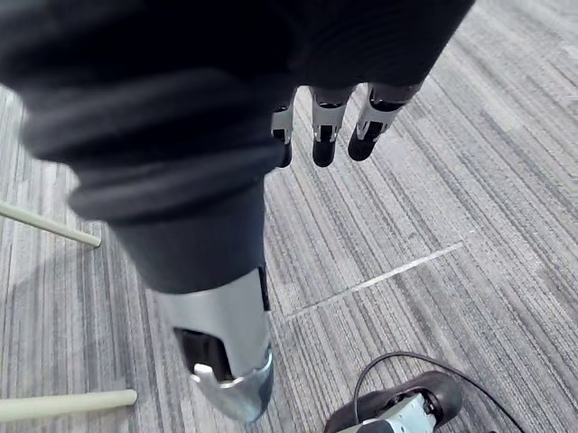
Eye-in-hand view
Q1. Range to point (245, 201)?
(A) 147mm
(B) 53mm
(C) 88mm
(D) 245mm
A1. (B) 53mm

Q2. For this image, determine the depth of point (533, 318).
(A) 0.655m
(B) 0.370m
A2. (B) 0.370m

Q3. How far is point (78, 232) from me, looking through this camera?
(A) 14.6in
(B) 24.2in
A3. (B) 24.2in

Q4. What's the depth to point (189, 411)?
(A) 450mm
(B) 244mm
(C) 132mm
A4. (A) 450mm

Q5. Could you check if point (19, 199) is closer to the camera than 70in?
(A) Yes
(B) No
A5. (A) Yes

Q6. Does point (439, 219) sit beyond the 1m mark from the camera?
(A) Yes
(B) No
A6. (B) No

